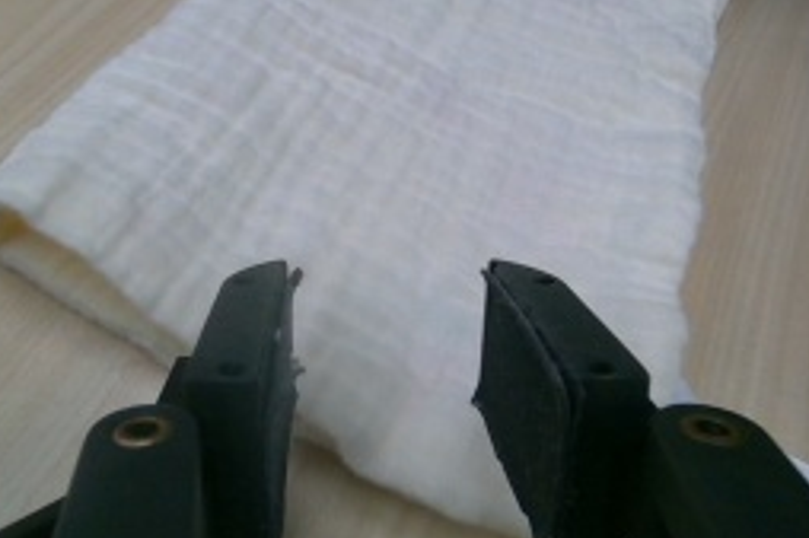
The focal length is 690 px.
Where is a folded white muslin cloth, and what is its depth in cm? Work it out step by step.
Location: (412, 132)
Opposite edges: (58, 108), (694, 225)
Size in pixels = sqrt((694 - 58)^2 + (225 - 108)^2) = 647 px
True size: about 16.6 cm
Distance = focal length * true size / size in pixels = 690 * 16.6 / 647 = 17.7 cm
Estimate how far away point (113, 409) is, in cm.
13.6
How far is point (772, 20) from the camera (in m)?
0.243
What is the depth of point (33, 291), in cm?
14.7
